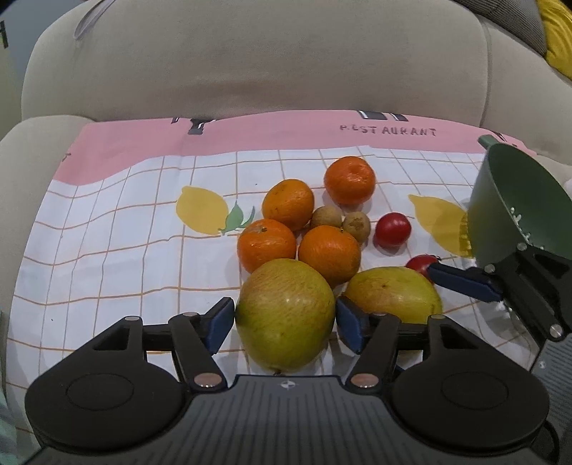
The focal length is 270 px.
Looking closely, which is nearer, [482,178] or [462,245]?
[482,178]

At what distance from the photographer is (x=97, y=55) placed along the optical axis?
279 millimetres

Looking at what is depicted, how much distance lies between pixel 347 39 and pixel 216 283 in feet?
1.312

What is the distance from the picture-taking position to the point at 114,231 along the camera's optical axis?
230mm

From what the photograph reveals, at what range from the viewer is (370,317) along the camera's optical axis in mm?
105

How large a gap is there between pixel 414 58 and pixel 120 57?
1.620 ft

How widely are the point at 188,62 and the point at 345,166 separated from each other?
0.997 ft

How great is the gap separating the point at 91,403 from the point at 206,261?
6.71 inches

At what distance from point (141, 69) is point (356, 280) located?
1.418 feet

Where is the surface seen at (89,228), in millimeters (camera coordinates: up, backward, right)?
(12, -239, -222)

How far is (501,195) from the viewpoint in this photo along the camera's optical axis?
24.9cm

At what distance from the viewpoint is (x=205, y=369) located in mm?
64

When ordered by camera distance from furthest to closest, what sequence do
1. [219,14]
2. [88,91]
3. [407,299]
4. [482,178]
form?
[88,91]
[219,14]
[482,178]
[407,299]

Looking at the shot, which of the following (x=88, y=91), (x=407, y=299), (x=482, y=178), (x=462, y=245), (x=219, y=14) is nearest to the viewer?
(x=407, y=299)

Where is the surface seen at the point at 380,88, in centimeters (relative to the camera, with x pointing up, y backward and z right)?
(25.3, -37.7, 15.6)

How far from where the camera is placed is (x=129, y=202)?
24.7 centimetres

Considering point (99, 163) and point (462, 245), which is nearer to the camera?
point (462, 245)

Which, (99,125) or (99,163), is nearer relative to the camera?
(99,163)

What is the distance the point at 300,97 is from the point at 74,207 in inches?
14.40

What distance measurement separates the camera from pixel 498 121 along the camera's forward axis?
16.34 inches

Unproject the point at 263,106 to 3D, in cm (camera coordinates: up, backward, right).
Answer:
(20.9, -38.1, -3.8)

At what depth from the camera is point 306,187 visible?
0.217 meters

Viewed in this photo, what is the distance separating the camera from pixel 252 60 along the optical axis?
0.336 m
